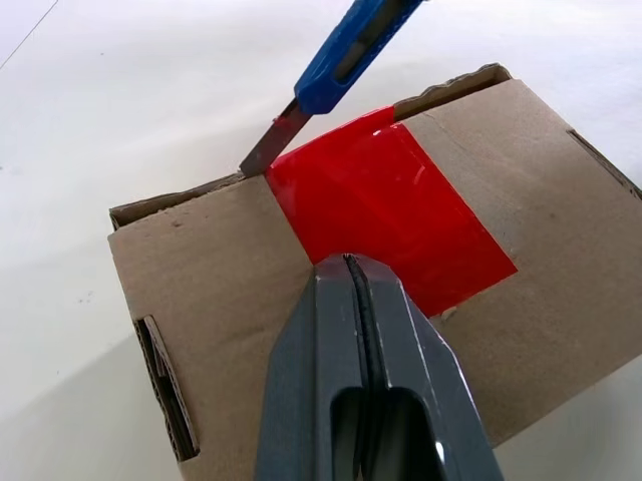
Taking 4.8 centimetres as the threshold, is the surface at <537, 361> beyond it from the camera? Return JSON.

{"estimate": true}

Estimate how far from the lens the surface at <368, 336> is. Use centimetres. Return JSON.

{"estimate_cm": 6.4}

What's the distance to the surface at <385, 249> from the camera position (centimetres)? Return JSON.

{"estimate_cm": 10.7}

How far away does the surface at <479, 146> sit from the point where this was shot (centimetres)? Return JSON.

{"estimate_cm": 12.3}

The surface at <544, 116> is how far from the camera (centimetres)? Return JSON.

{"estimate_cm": 12.9}

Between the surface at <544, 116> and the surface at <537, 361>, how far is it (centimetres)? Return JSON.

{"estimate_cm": 8.2}

